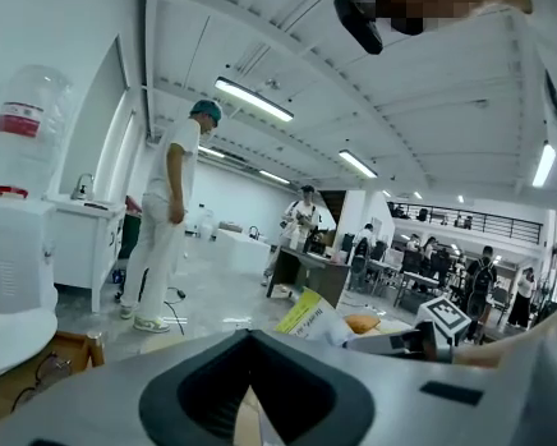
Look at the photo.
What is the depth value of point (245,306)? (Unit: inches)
approximately 79.9 inches
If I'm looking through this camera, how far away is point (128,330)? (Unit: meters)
approximately 0.968 meters
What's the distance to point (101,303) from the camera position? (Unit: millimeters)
approximately 1075 millimeters
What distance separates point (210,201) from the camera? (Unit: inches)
approximately 191.7 inches
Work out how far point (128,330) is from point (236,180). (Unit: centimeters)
approximately 448.8 centimeters
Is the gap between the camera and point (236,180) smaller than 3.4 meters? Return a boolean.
false
